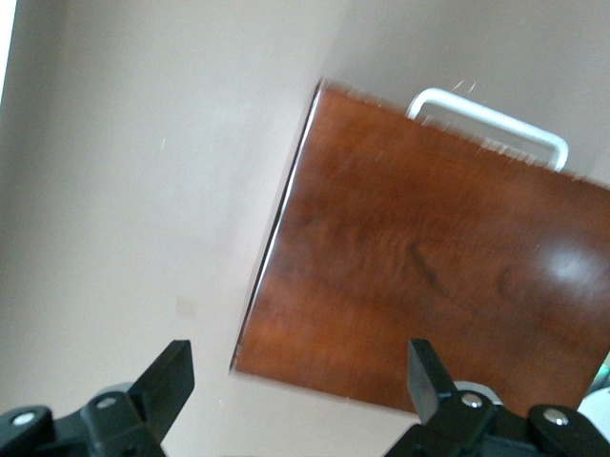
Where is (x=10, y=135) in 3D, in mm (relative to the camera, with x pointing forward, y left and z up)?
(465, 378, 123)

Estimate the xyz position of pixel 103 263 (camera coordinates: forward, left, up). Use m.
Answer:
(0.508, 0.283, -0.042)

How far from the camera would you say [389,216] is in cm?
30.5

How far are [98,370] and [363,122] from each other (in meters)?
0.53

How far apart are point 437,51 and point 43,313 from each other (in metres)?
0.65

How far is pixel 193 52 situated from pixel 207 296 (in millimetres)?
324

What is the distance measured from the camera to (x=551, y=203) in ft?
1.03

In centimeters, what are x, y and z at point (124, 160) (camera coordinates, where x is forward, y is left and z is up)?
(48.1, 24.0, 9.5)

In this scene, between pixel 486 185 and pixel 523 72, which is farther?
pixel 523 72

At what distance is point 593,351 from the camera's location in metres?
0.35

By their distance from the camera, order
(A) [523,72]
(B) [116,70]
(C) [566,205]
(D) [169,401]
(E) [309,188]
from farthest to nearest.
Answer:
1. (A) [523,72]
2. (B) [116,70]
3. (C) [566,205]
4. (E) [309,188]
5. (D) [169,401]

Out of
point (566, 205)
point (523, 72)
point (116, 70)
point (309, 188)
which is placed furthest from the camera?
point (523, 72)

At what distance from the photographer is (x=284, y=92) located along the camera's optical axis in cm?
47.5

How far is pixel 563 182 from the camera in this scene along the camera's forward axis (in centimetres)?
31.1

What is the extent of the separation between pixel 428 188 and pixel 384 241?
56mm

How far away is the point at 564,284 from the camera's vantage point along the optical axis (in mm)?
333

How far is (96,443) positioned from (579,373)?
0.42m

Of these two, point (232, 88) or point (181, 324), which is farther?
point (181, 324)

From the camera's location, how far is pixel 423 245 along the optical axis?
1.028 ft

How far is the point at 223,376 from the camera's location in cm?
55.9

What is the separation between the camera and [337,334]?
0.33 metres

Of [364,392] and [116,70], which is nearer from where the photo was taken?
[364,392]

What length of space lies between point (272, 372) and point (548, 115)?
493 millimetres
